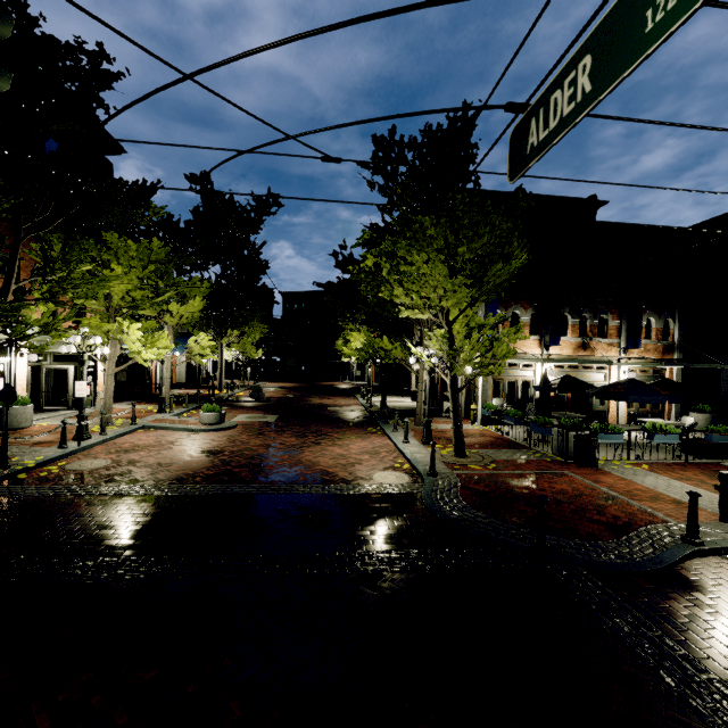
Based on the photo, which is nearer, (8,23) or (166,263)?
(8,23)

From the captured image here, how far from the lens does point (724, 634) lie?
13.6ft

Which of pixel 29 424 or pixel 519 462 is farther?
pixel 29 424

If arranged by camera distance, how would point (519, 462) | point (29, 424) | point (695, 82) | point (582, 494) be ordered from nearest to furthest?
point (582, 494) → point (519, 462) → point (29, 424) → point (695, 82)

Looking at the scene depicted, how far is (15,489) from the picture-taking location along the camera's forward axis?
25.7ft

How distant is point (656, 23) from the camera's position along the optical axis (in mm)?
1754

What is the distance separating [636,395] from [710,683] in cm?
1033

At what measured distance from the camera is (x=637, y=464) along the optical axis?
1109cm

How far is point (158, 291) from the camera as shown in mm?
15898

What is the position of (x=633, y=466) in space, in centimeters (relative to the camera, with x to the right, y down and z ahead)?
(792, 303, 1071)

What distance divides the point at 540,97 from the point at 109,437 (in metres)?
14.7

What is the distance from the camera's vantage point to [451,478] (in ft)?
29.9

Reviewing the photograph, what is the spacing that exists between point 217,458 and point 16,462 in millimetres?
4818

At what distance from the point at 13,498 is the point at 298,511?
5.81 meters

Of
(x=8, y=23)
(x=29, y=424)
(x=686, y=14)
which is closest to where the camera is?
(x=686, y=14)

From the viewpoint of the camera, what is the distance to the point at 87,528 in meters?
6.21

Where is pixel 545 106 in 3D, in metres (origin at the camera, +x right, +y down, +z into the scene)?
(1.32, -1.88, 2.66)

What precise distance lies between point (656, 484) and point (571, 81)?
1031 cm

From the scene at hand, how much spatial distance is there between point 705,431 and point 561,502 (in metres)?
7.58

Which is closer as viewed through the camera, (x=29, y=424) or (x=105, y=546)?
(x=105, y=546)

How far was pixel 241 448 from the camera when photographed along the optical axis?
1203 centimetres

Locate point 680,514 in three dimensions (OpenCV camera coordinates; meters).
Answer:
(6.37, 3.03, 7.32)

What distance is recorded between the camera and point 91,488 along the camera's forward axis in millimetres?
8047
